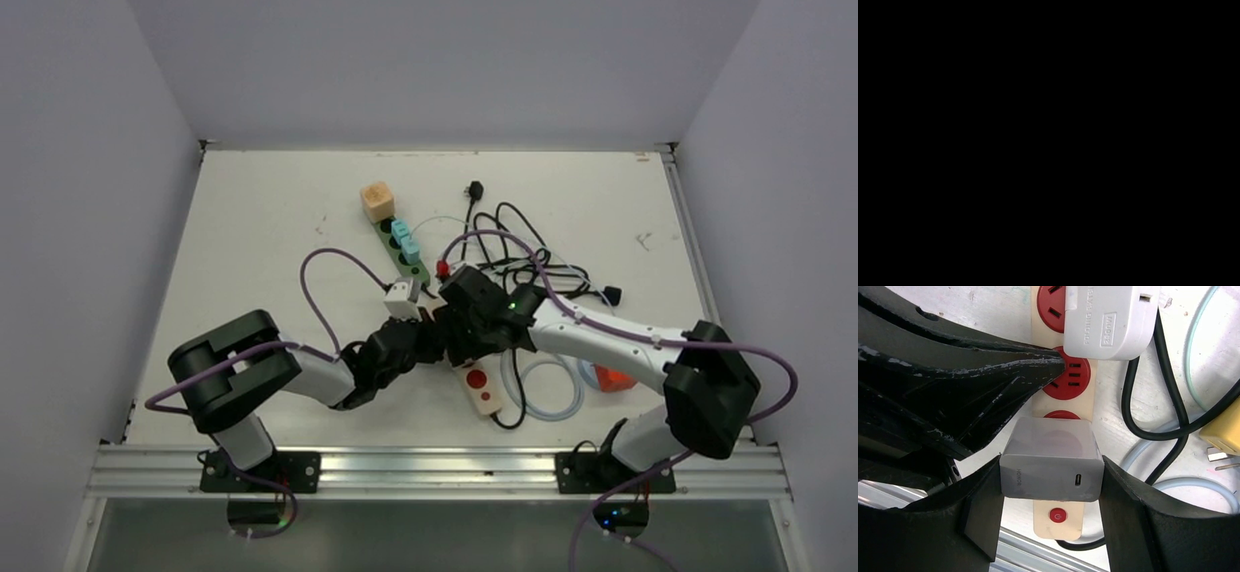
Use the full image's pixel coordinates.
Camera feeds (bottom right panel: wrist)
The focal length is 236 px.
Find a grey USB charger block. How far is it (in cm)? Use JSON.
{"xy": [1052, 455], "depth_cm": 12.1}
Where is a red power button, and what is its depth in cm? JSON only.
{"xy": [1056, 513], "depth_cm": 20.0}
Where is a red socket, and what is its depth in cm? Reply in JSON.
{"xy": [1074, 377], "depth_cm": 15.7}
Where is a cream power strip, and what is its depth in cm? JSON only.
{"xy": [1064, 529], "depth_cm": 20.8}
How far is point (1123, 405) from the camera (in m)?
0.182
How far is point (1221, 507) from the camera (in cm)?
23.2
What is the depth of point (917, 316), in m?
0.094
